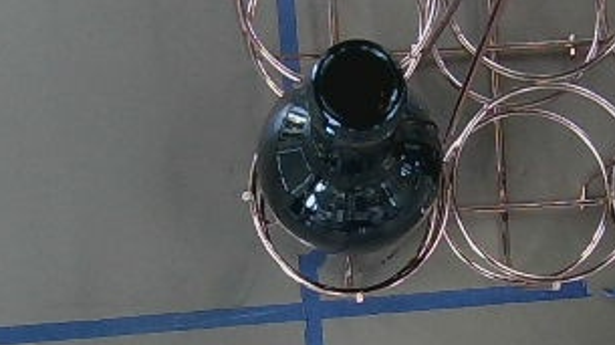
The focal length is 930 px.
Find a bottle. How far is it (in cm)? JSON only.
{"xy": [349, 148], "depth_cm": 28.2}
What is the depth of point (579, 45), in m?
0.52
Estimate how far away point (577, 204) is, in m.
0.51
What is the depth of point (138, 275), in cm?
50.9
